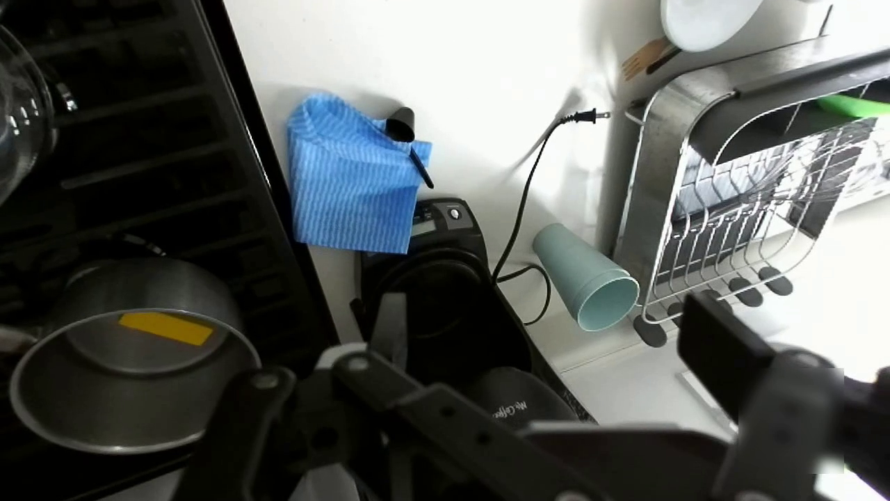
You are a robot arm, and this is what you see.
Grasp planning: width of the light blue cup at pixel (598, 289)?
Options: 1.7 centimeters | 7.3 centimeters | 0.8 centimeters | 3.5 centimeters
7.3 centimeters
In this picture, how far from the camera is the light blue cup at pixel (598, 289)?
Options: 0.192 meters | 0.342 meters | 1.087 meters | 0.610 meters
0.610 meters
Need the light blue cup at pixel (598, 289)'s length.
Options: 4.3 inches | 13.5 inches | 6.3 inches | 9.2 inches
6.3 inches
